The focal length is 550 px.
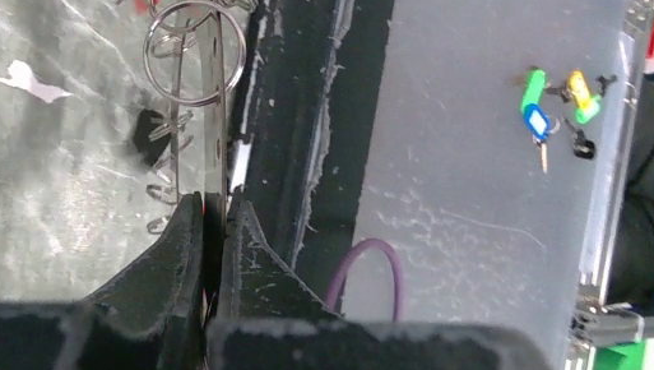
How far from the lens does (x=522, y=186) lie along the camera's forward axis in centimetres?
58.9

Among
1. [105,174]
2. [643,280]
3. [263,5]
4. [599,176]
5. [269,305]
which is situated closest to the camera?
[269,305]

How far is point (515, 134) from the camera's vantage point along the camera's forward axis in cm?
56.8

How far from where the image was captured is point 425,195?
48.9 centimetres

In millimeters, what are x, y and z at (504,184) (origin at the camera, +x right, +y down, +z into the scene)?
(170, -2, 567)

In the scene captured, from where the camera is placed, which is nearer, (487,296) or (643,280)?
(487,296)

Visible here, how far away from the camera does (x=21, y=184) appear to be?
0.27 m

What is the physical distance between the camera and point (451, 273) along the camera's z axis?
1.740 feet

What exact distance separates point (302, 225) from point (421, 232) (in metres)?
0.13

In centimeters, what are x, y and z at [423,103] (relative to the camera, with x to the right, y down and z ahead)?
(7.9, -6.8, 47.1)

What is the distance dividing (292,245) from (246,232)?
0.944ft

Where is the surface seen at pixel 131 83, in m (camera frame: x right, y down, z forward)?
(-0.113, -0.058, 0.304)

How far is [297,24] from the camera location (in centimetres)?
37.5

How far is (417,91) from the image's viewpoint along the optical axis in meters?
0.46

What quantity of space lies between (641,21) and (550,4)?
8.46 inches

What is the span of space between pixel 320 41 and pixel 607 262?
53.8 centimetres

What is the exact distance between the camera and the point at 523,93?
0.57m

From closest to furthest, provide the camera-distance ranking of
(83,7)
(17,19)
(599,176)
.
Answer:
(17,19) → (83,7) → (599,176)

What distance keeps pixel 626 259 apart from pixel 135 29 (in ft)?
2.69

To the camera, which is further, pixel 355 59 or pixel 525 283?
pixel 525 283

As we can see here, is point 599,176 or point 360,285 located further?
point 599,176

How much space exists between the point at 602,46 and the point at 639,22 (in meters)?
0.10

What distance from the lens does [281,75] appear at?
14.66 inches
